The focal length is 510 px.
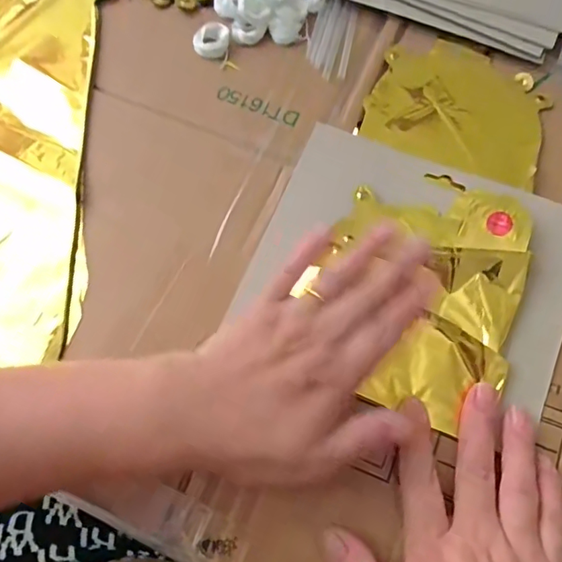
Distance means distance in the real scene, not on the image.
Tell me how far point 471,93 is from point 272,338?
9.89 inches

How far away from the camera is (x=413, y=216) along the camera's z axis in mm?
337

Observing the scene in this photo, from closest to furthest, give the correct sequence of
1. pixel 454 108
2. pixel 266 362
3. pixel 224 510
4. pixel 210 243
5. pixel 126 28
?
pixel 266 362
pixel 224 510
pixel 210 243
pixel 454 108
pixel 126 28

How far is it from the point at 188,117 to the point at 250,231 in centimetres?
10.3

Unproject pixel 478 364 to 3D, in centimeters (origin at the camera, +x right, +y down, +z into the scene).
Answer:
(11.6, 4.9, 30.2)

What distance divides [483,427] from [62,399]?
216 millimetres

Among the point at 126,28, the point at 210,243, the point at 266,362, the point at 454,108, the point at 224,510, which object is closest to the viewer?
the point at 266,362

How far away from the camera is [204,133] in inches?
14.56

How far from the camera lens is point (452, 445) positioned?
0.954 ft

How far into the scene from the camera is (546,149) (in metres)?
0.361

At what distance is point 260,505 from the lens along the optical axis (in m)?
0.284

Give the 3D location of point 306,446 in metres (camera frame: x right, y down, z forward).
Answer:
(0.012, 0.078, 0.242)

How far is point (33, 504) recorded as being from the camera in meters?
0.458

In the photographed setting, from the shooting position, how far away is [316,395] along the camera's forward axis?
9.93 inches

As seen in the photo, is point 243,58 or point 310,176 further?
point 243,58

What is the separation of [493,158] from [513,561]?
9.75 inches

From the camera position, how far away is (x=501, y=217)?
0.325 metres

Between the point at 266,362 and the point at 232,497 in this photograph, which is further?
the point at 232,497

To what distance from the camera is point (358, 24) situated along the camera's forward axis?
0.411 meters

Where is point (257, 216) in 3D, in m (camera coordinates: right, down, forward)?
(-0.016, -0.044, 0.345)

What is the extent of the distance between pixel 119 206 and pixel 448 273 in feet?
0.716

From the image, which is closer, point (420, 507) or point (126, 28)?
point (420, 507)

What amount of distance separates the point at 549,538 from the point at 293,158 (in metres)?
0.271
